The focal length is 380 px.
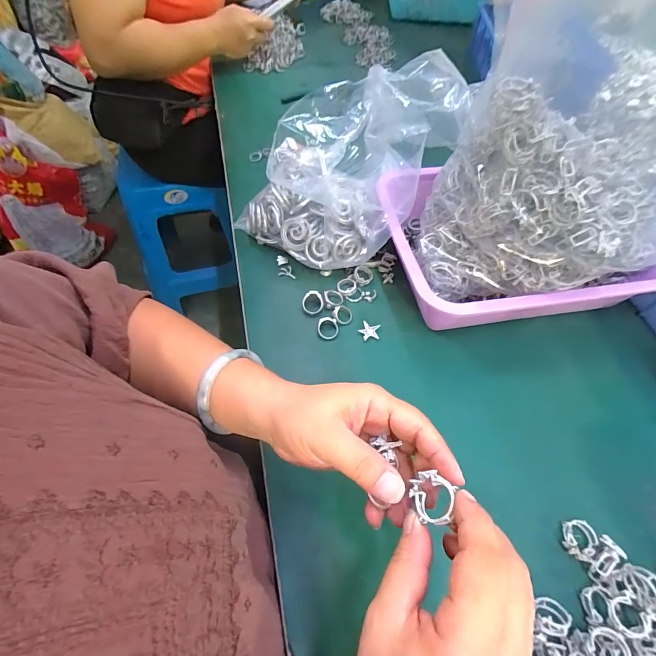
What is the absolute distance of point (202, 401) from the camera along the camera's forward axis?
0.28 meters

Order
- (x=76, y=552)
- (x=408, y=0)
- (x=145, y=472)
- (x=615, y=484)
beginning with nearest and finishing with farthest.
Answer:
(x=76, y=552), (x=145, y=472), (x=615, y=484), (x=408, y=0)

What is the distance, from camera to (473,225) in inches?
13.57

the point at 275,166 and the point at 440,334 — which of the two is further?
the point at 440,334

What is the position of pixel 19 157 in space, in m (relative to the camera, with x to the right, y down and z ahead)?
(-0.969, -0.536, 1.176)

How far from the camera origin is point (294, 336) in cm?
41.8

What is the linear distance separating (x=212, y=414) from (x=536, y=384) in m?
0.33

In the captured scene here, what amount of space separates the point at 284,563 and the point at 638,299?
48.3 cm

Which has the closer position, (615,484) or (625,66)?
(615,484)

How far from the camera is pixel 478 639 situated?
0.15 metres

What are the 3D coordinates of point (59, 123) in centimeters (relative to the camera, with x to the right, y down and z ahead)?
(-93.7, -71.3, 130.9)

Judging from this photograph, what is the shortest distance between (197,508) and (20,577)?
0.08 m

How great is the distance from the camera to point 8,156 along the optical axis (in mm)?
1172

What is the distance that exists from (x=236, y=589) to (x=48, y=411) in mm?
141

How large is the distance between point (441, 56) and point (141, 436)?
726 millimetres

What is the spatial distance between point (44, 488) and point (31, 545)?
21 mm

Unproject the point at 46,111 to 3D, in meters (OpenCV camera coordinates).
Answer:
(-0.943, -0.725, 1.257)

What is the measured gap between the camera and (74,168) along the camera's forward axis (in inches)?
52.58

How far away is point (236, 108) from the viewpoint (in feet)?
2.15

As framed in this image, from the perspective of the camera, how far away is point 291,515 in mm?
320

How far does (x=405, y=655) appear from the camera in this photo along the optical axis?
0.16 meters

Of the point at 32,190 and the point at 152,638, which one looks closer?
the point at 152,638

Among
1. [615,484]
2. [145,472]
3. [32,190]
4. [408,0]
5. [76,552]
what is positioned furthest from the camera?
[32,190]
